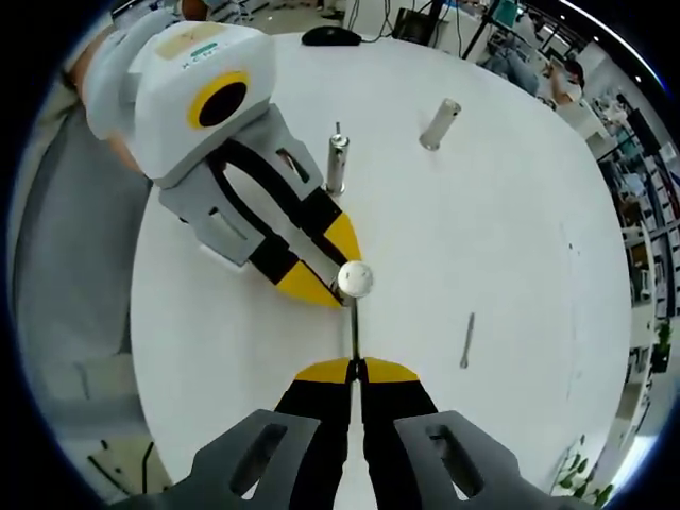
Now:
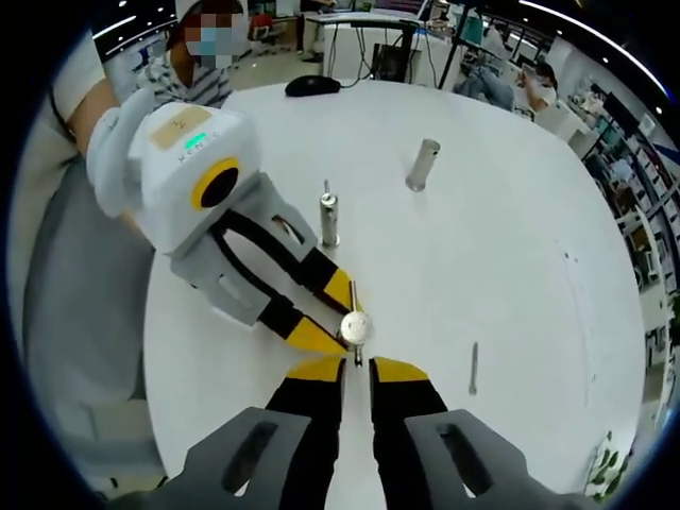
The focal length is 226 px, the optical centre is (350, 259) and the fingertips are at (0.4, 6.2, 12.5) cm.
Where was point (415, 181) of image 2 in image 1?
[430, 140]
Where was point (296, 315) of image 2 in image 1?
[291, 258]
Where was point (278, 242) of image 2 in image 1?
[281, 177]
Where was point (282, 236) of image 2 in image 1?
[285, 171]
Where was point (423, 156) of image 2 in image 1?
[442, 116]
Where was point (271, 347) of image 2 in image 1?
[261, 296]
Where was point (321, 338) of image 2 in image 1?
[315, 287]
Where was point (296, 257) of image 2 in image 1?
[298, 195]
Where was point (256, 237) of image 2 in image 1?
[257, 172]
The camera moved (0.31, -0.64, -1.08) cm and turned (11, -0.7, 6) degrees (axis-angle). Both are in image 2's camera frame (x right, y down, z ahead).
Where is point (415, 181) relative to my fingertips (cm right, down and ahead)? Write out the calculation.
In image 1: (430, 140)
Lens distortion: too large to triangulate
Depth by eye ≈ 24.0 cm
Right of the camera ≈ 7.5 cm
Down from the camera ≈ -9.0 cm
From the fingertips = (right, down, depth) - fingertips = (7.5, -9.0, 24.0) - (0.4, 6.2, 12.5) = (7.1, -15.2, 11.5) cm
Between the fingers? no
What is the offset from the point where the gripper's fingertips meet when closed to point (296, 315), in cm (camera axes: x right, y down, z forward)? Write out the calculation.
In image 1: (291, 258)
Lens distortion: small
Corrected for the turn = (291, 258) rotated by (-11, 0.7, -6) degrees = (295, 308)
Shift in y = 308 - 315 = -7 px, too small to triangulate
Depth by eye ≈ 13.2 cm
Right of the camera ≈ -3.3 cm
Down from the camera ≈ 3.4 cm
From the fingertips = (right, down, depth) - fingertips = (-3.3, 3.4, 13.2) - (0.4, 6.2, 12.5) = (-3.7, -2.8, 0.7) cm
Between the fingers? no
